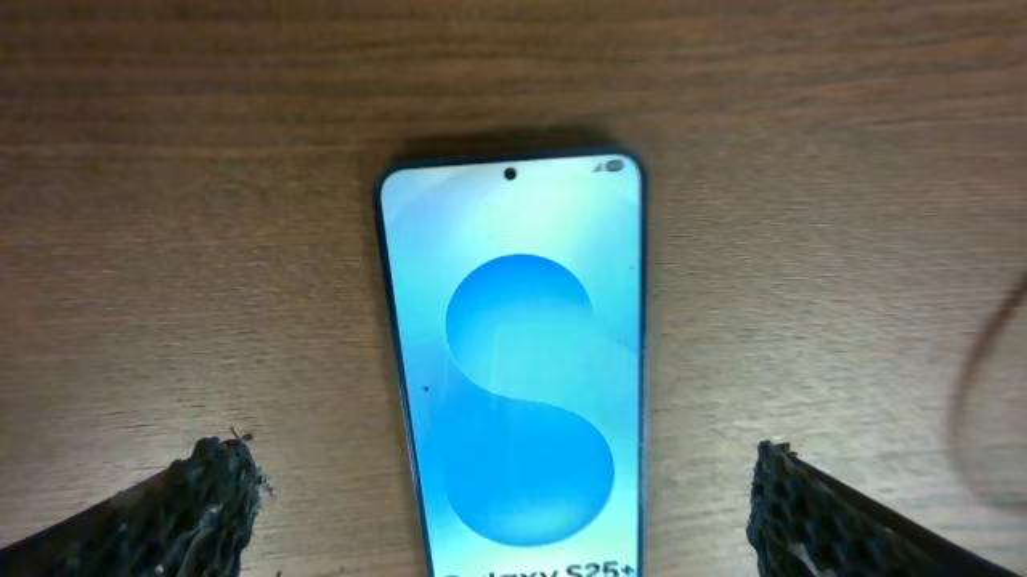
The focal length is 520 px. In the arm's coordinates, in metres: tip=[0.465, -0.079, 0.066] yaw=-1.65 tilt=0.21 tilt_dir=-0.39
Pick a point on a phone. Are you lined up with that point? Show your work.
Phone: pixel (511, 233)
Going straight down, the gripper lands at: (497, 347)
Gap right in the picture ≈ 0.003 m
Gap up in the picture ≈ 0.035 m
Picture right, in the arm's axes = (cos(yaw), sin(yaw)) = (cos(-1.65), sin(-1.65)) = (-0.079, -0.997)
Picture up, in the arm's axes = (-sin(yaw), cos(yaw)) = (0.997, -0.079)
Move = gap right × picture right + gap up × picture up = 0.003 × (-0.079, -0.997) + 0.035 × (0.997, -0.079) = (0.035, -0.006) m
New position = tip + move = (0.465, -0.079) + (0.035, -0.006) = (0.500, -0.085) m
Distance to move = √(0.035² + (-0.006)²) = 0.036 m
Lined up (within 0.02 m)? 0.036 ≥ 0.02, so no
